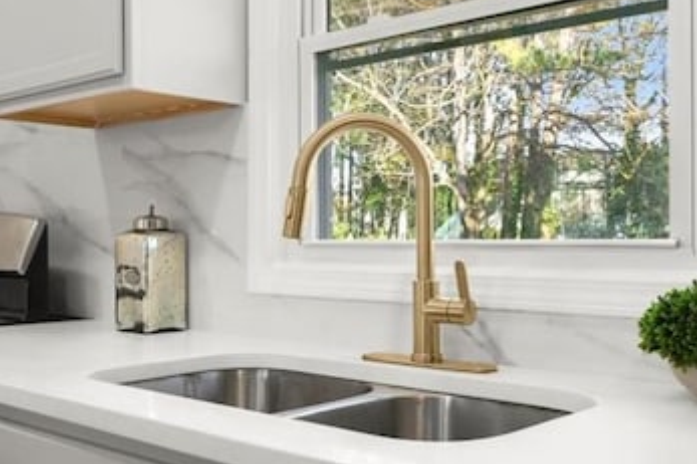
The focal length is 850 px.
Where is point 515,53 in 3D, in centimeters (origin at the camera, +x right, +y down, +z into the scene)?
(31, -33, 160)

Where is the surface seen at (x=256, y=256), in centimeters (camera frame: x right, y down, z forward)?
(-20, 5, 188)

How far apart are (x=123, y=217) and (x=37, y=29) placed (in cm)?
52

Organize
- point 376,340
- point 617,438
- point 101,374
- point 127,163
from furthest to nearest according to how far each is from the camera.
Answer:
point 127,163, point 376,340, point 101,374, point 617,438

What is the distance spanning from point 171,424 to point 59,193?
5.19ft

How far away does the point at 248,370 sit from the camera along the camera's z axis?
161 cm

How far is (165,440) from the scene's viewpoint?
3.28 feet

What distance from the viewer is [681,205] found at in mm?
1318

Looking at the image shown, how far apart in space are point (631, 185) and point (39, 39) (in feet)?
4.35

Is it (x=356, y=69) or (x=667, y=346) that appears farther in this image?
(x=356, y=69)

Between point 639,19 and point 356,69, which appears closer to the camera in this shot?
point 639,19

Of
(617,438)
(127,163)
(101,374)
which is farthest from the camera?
(127,163)

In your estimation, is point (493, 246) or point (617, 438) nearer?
point (617, 438)

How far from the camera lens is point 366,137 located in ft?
5.99

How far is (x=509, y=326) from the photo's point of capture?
146cm

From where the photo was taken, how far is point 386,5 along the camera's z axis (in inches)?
71.8

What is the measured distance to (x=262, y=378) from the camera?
160 centimetres

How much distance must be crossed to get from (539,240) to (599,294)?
0.64 feet

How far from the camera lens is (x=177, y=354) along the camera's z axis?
5.22 ft

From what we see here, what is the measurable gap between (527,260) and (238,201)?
72 cm

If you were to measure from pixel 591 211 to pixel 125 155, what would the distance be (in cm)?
125

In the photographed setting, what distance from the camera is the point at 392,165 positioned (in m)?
1.79

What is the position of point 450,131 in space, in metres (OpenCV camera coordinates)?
(0.20, -0.20, 1.69)
